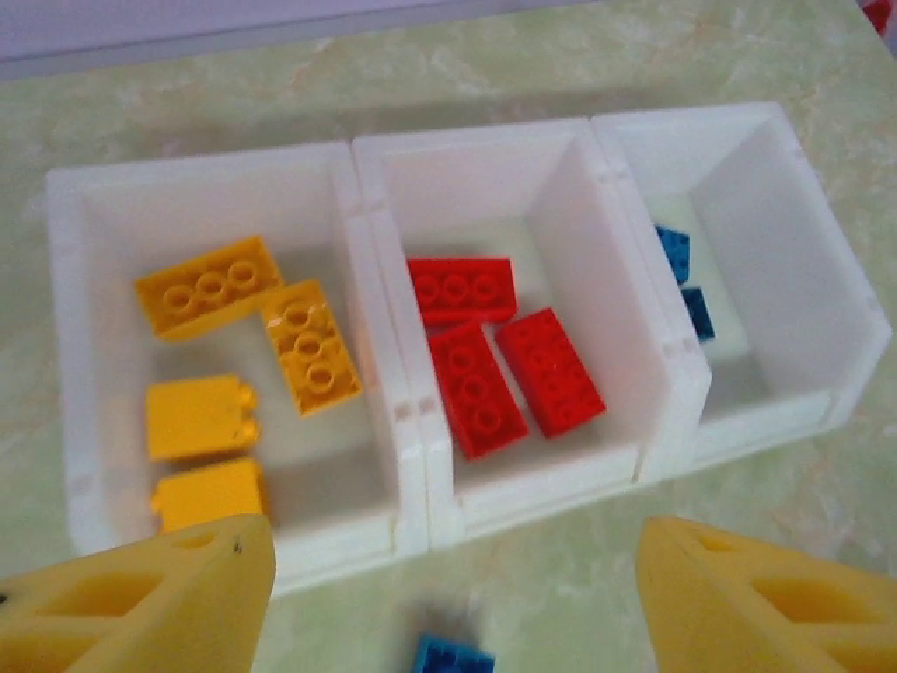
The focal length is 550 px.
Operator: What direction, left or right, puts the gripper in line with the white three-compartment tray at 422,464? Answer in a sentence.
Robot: With respect to the fingers, the white three-compartment tray at 422,464 is located on the left.
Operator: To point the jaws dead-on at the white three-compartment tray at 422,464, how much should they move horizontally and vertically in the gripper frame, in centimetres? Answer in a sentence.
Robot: To center the white three-compartment tray at 422,464 on the tool axis, the gripper moves 1.3 cm to the left and 7.5 cm down.
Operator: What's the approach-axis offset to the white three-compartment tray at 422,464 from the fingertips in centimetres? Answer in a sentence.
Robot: The remaining forward travel before the fingers are even with the white three-compartment tray at 422,464 is 9.3 cm.
